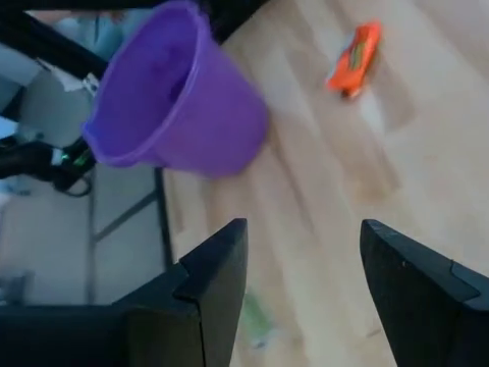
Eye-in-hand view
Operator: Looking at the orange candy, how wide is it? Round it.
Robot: The orange candy is roughly 3 centimeters across.
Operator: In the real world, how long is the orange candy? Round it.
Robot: In the real world, the longest dimension of the orange candy is about 8 centimeters.
